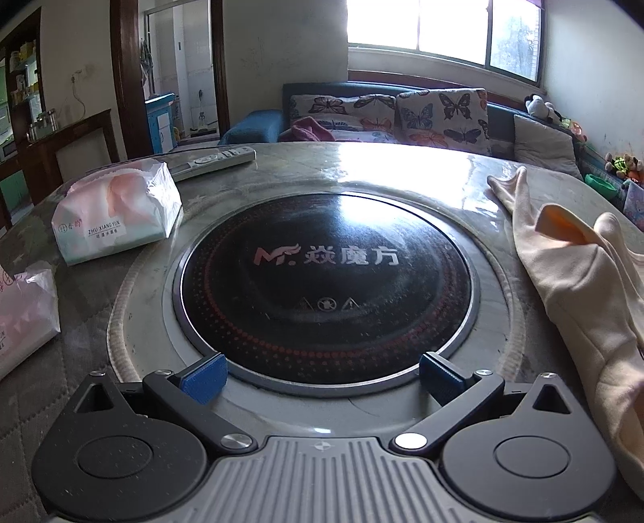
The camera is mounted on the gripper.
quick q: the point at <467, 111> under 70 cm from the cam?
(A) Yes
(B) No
B
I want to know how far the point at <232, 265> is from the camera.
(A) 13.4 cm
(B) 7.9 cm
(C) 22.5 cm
C
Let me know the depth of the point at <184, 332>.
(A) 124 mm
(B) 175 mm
B
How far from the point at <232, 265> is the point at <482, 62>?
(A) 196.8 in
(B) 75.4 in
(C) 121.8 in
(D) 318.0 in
C
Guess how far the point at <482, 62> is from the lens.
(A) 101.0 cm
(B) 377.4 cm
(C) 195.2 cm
C
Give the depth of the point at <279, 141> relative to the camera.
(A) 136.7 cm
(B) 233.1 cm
A
